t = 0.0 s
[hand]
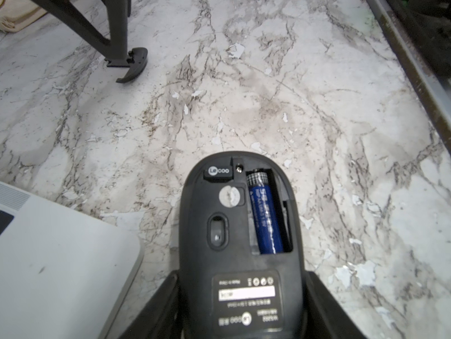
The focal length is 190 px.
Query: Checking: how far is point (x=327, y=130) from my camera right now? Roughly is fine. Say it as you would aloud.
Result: five inches
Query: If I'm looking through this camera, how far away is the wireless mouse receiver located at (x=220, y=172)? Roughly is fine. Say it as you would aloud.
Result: four inches
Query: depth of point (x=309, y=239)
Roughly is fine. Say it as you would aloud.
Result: four inches
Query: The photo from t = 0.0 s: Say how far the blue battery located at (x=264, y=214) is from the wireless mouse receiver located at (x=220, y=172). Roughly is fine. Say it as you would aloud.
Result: one inch
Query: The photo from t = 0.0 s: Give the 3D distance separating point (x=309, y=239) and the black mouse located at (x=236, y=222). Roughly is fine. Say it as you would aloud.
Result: two inches
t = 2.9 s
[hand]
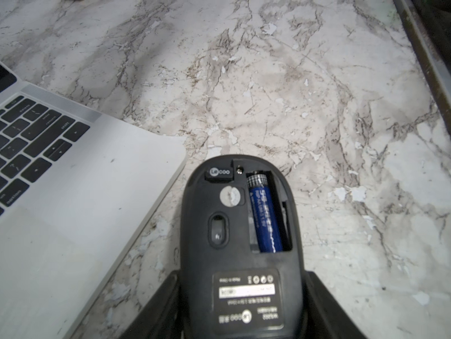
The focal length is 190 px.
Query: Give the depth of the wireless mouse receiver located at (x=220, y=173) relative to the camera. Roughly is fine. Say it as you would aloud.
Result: four inches
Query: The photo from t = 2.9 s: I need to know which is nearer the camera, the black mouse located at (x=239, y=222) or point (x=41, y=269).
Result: the black mouse located at (x=239, y=222)
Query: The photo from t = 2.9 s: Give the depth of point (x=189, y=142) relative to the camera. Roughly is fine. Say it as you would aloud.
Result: six inches
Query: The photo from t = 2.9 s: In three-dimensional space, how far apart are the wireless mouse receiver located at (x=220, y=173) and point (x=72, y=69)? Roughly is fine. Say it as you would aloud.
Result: ten inches
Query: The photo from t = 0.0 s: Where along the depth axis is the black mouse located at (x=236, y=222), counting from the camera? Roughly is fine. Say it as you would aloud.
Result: three inches
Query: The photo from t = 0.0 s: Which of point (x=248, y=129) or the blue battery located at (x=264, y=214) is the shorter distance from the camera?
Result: the blue battery located at (x=264, y=214)
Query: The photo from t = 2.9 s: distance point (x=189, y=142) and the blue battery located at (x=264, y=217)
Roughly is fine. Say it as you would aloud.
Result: four inches
